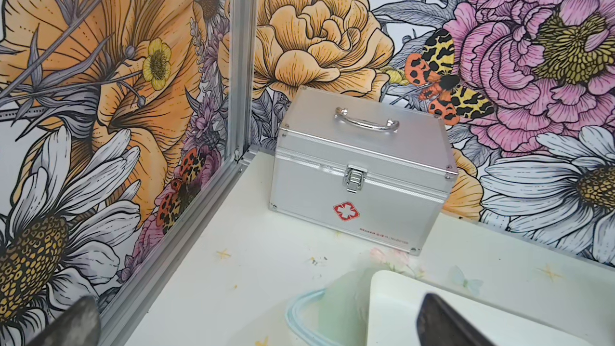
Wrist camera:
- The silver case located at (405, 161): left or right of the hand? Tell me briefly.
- The answer is right.
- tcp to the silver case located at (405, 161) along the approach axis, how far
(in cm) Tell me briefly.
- It's 32.0 centimeters.
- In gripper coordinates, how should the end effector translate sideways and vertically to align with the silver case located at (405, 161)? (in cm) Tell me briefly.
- You'd move 19.7 centimeters to the right and 14.9 centimeters down.
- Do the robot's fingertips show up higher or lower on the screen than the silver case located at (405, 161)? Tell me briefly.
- In the picture, the robot's fingertips appear lower than the silver case located at (405, 161).
